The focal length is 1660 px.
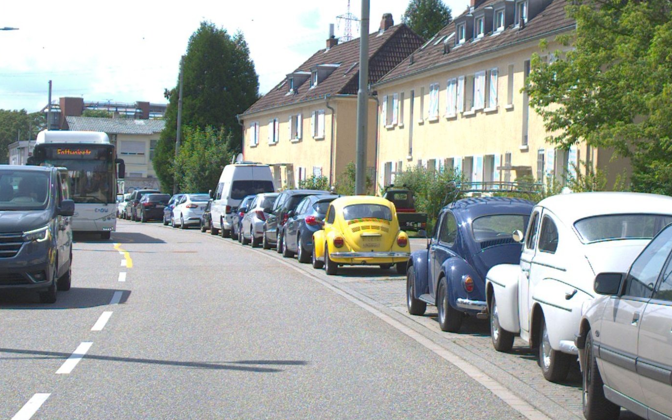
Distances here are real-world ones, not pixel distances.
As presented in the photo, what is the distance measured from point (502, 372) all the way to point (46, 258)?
10210 mm

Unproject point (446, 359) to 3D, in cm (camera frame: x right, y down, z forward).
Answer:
(103, 138, 1544)

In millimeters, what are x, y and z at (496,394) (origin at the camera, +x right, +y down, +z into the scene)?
(1237, 1414, 12853)

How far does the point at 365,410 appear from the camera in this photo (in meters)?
11.9

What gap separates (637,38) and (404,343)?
70.0 feet

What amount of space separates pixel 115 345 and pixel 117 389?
369 centimetres

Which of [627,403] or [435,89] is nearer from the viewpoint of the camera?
[627,403]

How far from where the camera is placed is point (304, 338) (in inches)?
697

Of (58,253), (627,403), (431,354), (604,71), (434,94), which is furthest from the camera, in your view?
(434,94)

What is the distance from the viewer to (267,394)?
12749 mm

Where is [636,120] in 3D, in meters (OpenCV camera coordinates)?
(6.89, -2.04, 38.35)

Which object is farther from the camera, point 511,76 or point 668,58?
point 511,76

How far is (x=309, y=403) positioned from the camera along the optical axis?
40.4 feet

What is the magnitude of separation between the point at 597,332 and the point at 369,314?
31.6 ft

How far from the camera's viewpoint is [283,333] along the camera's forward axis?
18.3m

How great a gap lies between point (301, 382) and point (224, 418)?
2173mm

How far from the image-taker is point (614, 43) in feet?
125

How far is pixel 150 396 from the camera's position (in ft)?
41.5

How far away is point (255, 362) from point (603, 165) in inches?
1303

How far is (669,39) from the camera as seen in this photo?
39.9 metres

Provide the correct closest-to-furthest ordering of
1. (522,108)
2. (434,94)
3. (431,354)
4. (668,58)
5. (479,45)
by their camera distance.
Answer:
1. (431,354)
2. (668,58)
3. (522,108)
4. (479,45)
5. (434,94)

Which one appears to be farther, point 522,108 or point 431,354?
point 522,108

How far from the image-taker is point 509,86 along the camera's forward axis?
186 feet
